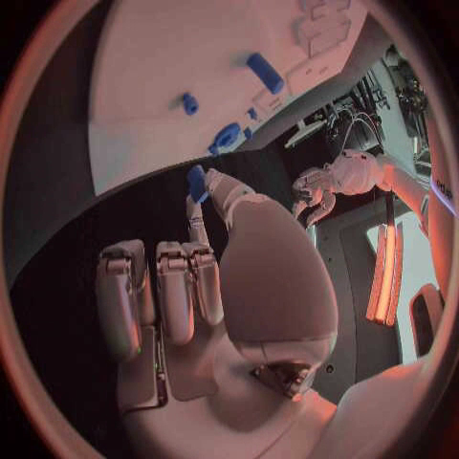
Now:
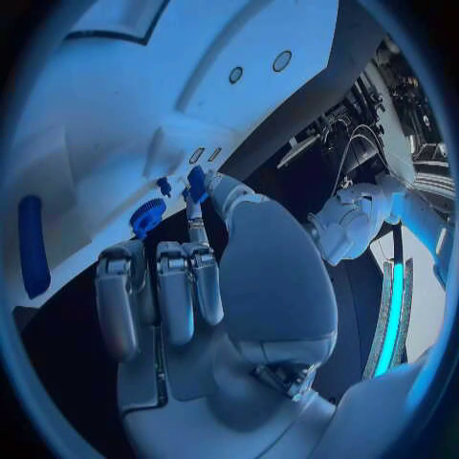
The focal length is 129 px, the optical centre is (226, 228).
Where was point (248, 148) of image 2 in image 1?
[284, 113]
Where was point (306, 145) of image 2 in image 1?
[314, 128]
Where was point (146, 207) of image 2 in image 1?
[234, 126]
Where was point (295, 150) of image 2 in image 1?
[303, 132]
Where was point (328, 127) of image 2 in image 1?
[335, 114]
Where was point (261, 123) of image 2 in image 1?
[299, 97]
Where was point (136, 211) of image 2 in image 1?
[226, 127]
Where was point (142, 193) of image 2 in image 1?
[240, 112]
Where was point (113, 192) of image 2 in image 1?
[242, 97]
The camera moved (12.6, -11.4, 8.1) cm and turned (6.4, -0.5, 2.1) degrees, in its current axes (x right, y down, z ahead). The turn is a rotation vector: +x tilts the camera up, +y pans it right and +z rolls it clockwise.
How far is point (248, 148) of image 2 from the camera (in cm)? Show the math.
Same point in image 1: (284, 113)
Lens distortion: too large to triangulate
Depth ≈ 26.9 cm
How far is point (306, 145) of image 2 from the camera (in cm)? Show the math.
Same point in image 1: (314, 128)
Lens distortion: too large to triangulate
Depth ≈ 117.2 cm
